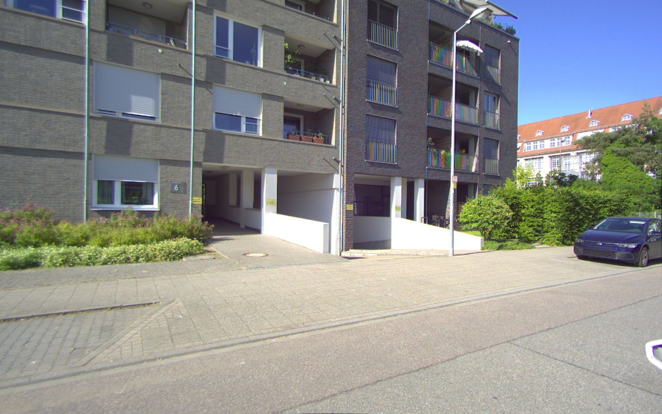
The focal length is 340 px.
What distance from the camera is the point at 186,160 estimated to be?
1315cm

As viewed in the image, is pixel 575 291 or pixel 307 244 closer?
pixel 575 291

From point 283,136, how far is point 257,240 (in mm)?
5110

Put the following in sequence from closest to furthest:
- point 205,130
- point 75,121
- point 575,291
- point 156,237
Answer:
point 575,291 → point 156,237 → point 75,121 → point 205,130

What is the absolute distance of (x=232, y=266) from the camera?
8.04 meters

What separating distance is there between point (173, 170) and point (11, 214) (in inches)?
187

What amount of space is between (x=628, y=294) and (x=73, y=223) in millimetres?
14176

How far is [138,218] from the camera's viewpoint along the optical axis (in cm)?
1099

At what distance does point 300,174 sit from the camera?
772 inches

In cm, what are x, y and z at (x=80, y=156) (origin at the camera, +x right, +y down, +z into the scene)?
(-854, -173, 1144)

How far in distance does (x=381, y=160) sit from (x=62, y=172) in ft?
43.7

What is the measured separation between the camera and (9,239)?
9.17 m

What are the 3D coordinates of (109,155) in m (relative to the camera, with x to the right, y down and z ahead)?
(-7.93, -1.85, 12.01)

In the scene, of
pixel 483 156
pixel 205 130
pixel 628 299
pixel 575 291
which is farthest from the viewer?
pixel 483 156

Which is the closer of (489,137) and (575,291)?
(575,291)

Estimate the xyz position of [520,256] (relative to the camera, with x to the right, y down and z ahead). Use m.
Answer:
(6.06, 1.45, 10.99)

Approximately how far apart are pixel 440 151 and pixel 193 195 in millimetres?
14005

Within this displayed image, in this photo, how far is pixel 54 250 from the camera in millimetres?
7820

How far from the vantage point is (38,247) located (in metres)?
8.38

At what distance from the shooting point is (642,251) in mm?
10630

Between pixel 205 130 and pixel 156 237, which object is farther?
pixel 205 130

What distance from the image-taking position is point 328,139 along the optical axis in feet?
55.1

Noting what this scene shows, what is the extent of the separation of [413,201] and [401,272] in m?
12.0
